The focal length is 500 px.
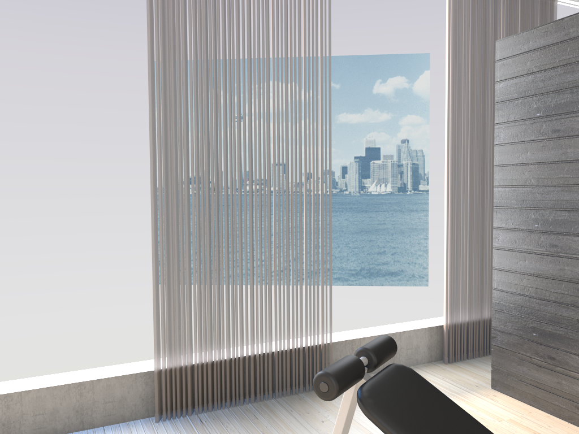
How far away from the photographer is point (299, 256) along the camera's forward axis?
3.04m

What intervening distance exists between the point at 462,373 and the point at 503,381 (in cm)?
38

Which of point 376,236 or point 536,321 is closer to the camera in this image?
point 536,321

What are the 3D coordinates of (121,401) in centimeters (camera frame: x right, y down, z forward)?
(-91, 99, 270)

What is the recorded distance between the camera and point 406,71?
103ft

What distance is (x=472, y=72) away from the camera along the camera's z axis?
3.57 metres

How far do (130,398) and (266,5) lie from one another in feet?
7.62

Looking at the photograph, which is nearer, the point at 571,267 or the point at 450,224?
the point at 571,267

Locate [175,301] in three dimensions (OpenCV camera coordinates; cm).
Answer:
(-63, 47, 277)

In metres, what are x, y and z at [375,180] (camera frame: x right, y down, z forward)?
(5.46, -2.32, 31.95)

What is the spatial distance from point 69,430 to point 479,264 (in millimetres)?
2874

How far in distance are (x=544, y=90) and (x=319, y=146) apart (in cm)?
2964

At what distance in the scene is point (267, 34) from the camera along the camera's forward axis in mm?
2884

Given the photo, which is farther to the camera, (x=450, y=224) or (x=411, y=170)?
(x=411, y=170)

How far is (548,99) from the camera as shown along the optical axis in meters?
2.72

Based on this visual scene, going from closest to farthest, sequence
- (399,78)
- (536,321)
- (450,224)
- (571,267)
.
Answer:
1. (571,267)
2. (536,321)
3. (450,224)
4. (399,78)

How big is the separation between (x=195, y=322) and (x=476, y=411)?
166 centimetres

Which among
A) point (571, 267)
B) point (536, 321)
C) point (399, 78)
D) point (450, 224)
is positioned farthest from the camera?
point (399, 78)

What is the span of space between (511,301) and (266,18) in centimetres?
219

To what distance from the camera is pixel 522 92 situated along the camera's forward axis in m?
2.87

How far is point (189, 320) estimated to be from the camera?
2757 millimetres

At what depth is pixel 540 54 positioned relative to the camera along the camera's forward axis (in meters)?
2.76

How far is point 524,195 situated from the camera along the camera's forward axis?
113 inches
